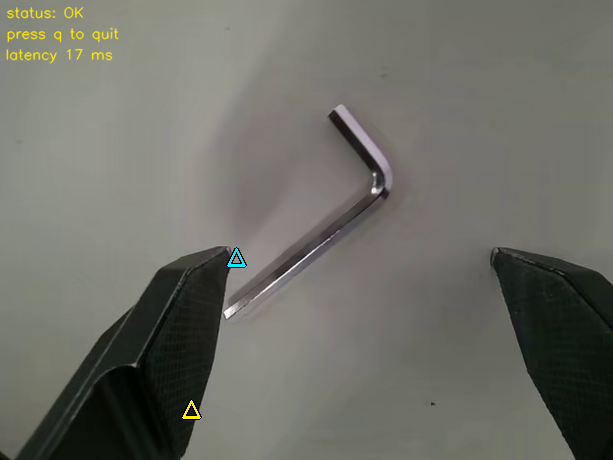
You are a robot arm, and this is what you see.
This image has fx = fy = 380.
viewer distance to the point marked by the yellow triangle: 72 mm
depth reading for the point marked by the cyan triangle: 123 mm
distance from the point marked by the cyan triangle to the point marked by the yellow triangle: 57 mm
